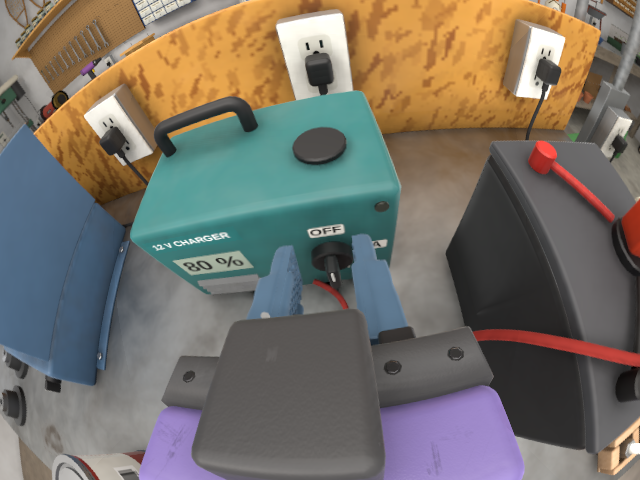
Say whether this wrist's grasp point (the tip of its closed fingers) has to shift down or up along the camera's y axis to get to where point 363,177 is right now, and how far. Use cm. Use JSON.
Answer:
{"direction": "up", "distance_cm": 5.2}

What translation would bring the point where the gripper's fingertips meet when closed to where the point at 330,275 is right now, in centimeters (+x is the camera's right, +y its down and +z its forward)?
(0.4, 1.4, 3.2)

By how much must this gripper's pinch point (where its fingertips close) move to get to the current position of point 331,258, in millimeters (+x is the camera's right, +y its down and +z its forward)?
(5, 2, 34)

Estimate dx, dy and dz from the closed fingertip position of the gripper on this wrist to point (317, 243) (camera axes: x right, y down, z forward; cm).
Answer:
(-0.5, -0.9, 4.7)

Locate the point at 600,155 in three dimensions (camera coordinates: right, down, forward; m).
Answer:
(0.230, -0.069, 0.118)

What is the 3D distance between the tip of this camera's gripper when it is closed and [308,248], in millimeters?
54

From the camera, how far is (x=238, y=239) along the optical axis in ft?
0.625

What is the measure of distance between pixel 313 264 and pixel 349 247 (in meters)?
0.032

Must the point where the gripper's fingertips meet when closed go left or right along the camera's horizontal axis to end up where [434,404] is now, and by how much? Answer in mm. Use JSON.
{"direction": "right", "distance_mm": 23}

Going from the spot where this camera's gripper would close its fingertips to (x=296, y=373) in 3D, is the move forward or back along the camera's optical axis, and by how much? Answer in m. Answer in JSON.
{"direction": "back", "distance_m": 0.116}

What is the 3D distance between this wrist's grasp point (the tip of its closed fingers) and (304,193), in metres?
0.044

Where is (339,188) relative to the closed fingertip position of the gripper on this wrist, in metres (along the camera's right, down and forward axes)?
(0.009, -0.044, 0.005)

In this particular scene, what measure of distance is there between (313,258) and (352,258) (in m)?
0.031

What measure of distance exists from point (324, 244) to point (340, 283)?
0.115ft

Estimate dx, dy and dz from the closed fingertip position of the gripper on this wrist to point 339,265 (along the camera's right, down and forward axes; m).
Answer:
(0.012, 0.009, 0.055)

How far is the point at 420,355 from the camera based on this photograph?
62mm

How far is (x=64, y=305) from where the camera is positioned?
0.229 metres

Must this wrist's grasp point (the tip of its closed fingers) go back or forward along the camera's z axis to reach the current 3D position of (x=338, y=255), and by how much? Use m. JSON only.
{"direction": "forward", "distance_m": 0.040}

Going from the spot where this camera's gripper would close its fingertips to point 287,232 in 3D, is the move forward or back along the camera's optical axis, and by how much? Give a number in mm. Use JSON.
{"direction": "forward", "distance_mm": 30}

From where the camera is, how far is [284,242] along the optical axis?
7.86 inches
